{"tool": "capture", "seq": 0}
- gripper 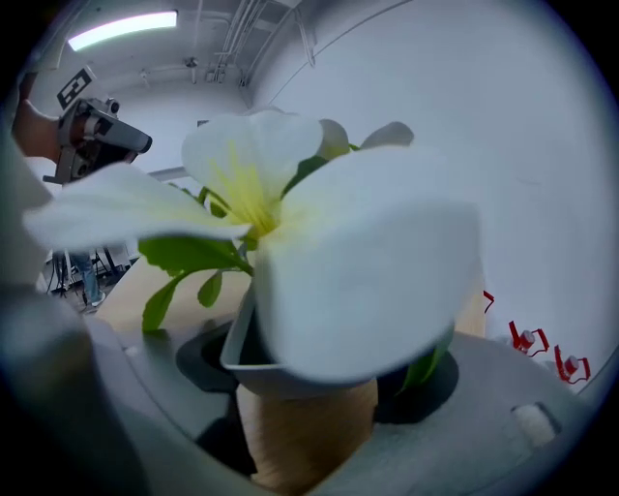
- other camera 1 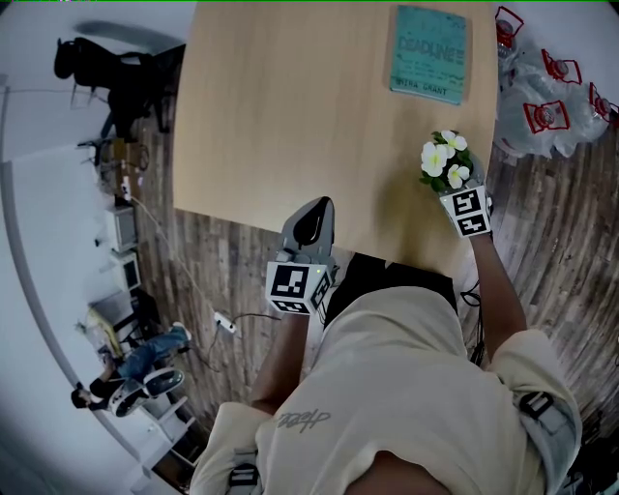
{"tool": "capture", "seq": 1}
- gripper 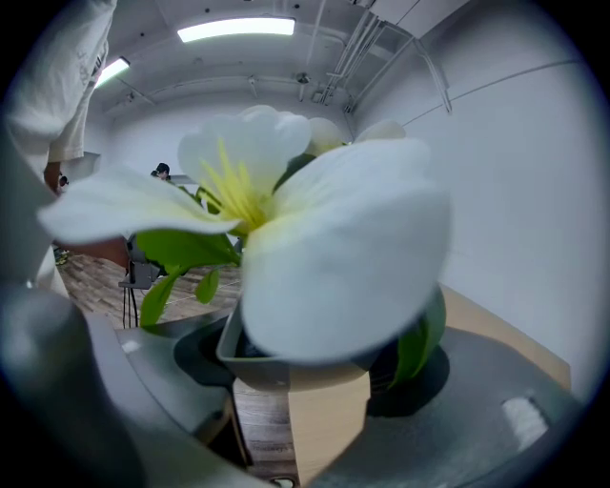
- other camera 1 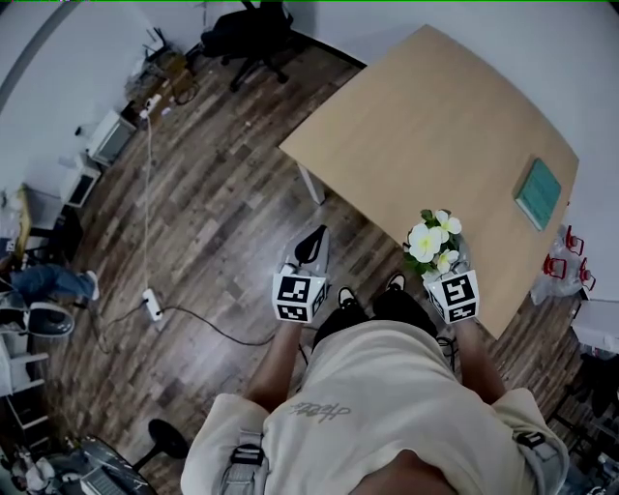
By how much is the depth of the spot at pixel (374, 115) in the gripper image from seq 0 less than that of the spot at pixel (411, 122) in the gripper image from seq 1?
13.4 inches

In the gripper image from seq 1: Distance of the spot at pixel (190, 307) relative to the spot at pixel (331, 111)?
130.5 inches

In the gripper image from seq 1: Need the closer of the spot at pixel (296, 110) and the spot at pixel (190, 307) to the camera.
the spot at pixel (190, 307)

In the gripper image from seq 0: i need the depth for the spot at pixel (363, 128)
26.8 inches

